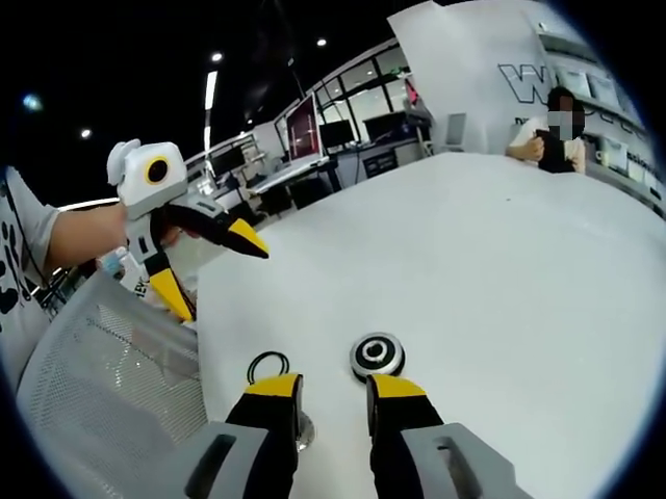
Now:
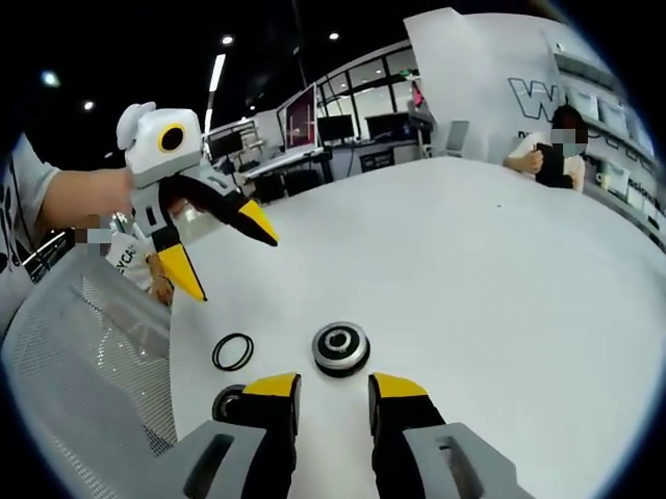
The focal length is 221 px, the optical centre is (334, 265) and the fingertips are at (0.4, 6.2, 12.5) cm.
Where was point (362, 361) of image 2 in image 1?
[398, 369]
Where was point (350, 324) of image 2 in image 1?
[384, 334]
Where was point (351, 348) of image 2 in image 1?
[387, 358]
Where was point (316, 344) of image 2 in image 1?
[354, 356]
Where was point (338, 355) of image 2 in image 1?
[376, 365]
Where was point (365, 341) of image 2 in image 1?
[400, 350]
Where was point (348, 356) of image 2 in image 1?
[385, 365]
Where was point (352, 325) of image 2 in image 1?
[386, 335]
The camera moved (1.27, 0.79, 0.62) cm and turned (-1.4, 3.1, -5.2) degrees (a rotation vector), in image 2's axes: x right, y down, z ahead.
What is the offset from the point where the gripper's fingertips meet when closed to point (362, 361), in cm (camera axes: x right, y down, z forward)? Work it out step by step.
In image 1: (398, 369)
Lens distortion: too large to triangulate
Estimated depth ≈ 14.5 cm
Right of the camera ≈ 2.0 cm
Down from the camera ≈ 6.8 cm
From the fingertips = (right, down, depth) - fingertips = (2.0, 6.8, 14.5) - (0.4, 6.2, 12.5) = (1.6, 0.6, 2.0) cm
Between the fingers? no
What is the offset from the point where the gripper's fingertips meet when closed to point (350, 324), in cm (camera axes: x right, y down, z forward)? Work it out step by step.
In image 1: (384, 334)
Lens distortion: too large to triangulate
Estimated depth ≈ 16.6 cm
Right of the camera ≈ 1.2 cm
Down from the camera ≈ 4.6 cm
From the fingertips = (right, down, depth) - fingertips = (1.2, 4.6, 16.6) - (0.4, 6.2, 12.5) = (0.8, -1.6, 4.1) cm
Between the fingers? no
